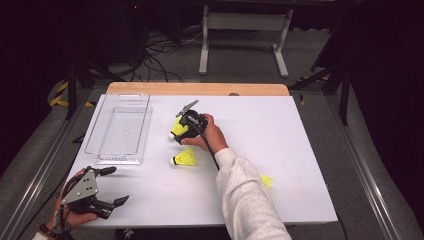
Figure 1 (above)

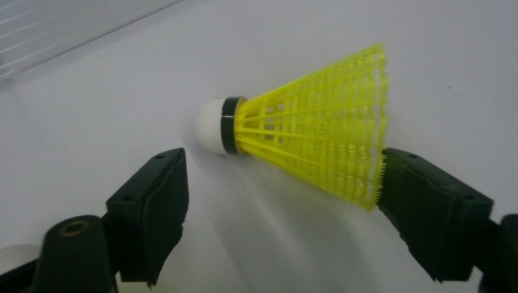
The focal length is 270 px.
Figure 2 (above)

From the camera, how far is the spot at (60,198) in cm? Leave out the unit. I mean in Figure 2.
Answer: 12.3
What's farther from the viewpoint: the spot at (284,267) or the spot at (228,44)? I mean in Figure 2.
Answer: spot at (228,44)
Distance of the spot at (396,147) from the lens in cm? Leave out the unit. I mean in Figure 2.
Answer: 13.7
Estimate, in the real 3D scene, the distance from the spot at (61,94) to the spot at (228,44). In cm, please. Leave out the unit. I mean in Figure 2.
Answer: 9.6
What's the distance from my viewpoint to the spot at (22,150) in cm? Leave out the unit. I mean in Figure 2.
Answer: 13.1
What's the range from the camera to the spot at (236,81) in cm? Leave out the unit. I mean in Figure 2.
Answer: 14.8
